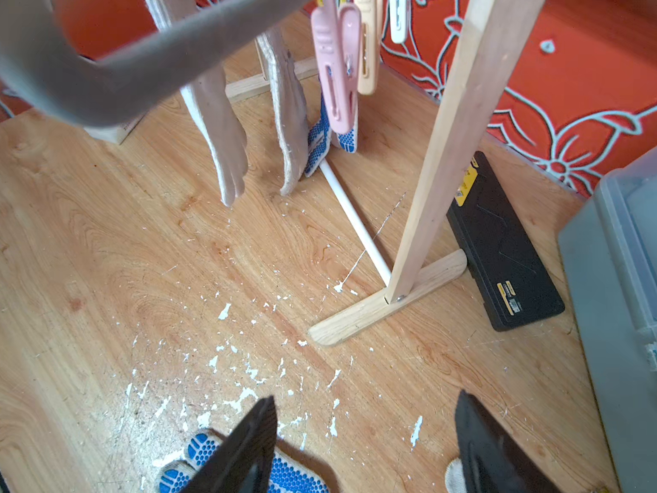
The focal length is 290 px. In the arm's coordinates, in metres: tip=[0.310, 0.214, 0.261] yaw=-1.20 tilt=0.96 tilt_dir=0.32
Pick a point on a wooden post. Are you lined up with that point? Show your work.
Wooden post: pixel (498, 25)
Spot straight below the gripper: (352, 412)
Gap right in the image ~ 0.047 m
Gap up in the image ~ 0.122 m
Image right, in the arm's axes = (cos(yaw), sin(yaw)) = (cos(-1.20), sin(-1.20)) = (0.362, -0.932)
Image up, in the arm's axes = (-sin(yaw), cos(yaw)) = (0.932, 0.362)
Move = gap right * image right + gap up * image up = 0.047 * (0.362, -0.932) + 0.122 * (0.932, 0.362) = (0.131, 0.000) m
Goal = tip + move = (0.310, 0.214) + (0.131, 0.000) = (0.441, 0.214) m
Length of the move = sqrt(0.131**2 + 0.000**2) = 0.131 m
Lined up (within 0.02 m)? 0.131 >= 0.02, so no
